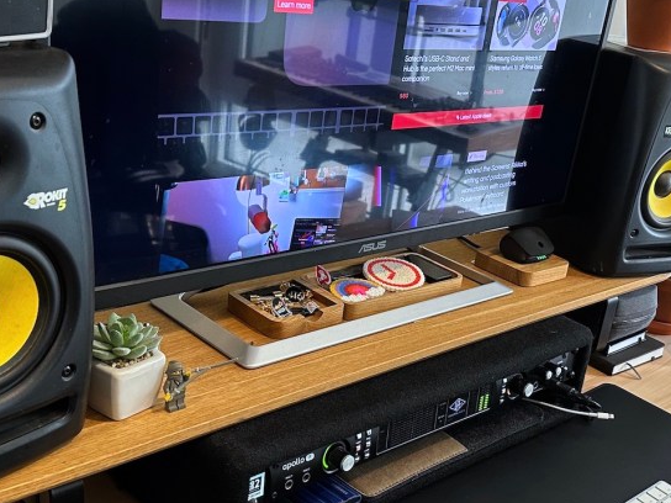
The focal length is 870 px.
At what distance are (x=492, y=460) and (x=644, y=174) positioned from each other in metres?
0.46

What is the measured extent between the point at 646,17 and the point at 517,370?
1.79 feet

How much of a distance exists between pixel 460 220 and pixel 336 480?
0.41 metres

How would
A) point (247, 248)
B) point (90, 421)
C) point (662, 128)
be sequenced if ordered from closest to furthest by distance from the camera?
point (90, 421), point (247, 248), point (662, 128)

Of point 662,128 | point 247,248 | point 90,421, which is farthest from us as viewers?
point 662,128

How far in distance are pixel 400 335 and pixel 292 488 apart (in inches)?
8.8

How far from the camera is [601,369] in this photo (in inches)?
52.8

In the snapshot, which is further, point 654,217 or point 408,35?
point 654,217

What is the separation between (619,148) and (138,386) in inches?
30.0

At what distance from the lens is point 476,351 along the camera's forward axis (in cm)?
106

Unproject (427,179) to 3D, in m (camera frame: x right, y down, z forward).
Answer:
(0.12, -0.09, 1.10)

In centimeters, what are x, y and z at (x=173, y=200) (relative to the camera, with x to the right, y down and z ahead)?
(-16, -5, 87)

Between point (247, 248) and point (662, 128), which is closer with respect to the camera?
point (247, 248)

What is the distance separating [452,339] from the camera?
1.01 m

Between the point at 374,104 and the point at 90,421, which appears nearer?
the point at 90,421

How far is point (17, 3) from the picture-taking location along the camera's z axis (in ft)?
2.06

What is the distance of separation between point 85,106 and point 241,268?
0.25 meters

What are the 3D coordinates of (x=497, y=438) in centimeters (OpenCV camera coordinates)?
(20, 23, 107)

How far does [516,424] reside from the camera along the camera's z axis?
1.10m

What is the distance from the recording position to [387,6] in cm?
96

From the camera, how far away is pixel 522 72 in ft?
3.75

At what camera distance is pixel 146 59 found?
80 centimetres

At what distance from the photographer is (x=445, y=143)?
3.60 feet
